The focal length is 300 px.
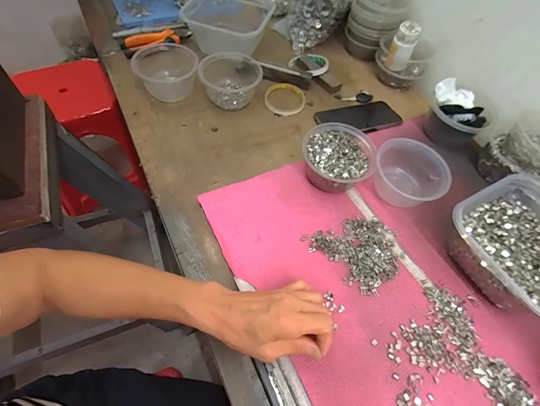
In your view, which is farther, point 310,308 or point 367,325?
point 367,325

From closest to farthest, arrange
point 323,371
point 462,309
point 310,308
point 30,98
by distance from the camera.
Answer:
point 310,308, point 323,371, point 462,309, point 30,98

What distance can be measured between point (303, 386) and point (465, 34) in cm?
67.3

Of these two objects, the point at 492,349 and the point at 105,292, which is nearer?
the point at 105,292

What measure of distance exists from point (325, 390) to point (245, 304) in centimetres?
14.2

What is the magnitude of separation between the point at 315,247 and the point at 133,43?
56.9cm

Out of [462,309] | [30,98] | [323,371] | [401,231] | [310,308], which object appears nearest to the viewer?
[310,308]

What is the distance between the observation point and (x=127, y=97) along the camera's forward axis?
56.3cm

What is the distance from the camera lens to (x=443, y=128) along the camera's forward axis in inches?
22.23

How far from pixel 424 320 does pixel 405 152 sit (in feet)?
0.819

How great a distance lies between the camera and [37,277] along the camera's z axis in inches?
11.70

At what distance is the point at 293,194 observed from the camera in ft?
1.558

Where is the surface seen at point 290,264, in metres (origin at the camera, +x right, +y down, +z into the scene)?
(0.028, 0.084, 0.414)

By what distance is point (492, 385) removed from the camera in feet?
1.153

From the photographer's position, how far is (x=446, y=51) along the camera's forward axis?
608 mm

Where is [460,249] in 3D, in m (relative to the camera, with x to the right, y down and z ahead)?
(0.260, 0.064, 0.411)

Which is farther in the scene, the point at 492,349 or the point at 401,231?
the point at 401,231

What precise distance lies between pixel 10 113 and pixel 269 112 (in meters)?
0.440

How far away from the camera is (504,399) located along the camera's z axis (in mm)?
344

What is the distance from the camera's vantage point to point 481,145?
53.6 centimetres

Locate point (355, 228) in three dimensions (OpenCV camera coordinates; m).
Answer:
(0.128, 0.039, 0.449)

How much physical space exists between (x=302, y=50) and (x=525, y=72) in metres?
0.431

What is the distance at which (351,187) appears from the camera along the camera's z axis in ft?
1.552
